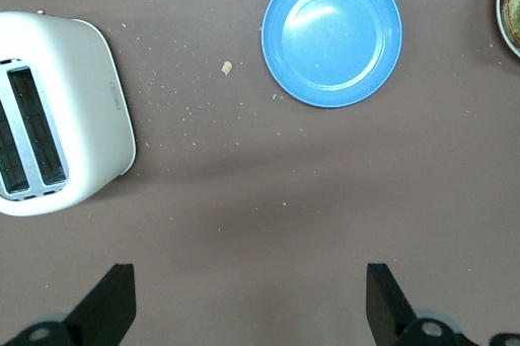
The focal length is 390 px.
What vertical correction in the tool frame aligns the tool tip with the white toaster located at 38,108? Up by 5.5 centimeters
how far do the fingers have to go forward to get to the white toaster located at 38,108 Around 27.2 centimeters
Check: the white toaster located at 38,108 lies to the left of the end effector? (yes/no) Yes
